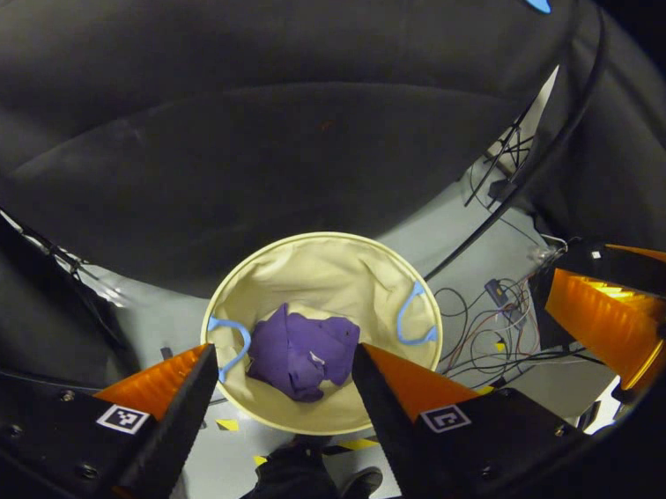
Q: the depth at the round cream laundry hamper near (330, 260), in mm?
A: 524
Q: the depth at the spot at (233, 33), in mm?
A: 239
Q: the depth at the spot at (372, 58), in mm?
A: 341
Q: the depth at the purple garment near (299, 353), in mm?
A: 627
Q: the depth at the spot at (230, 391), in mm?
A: 310
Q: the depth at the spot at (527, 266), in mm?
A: 1012
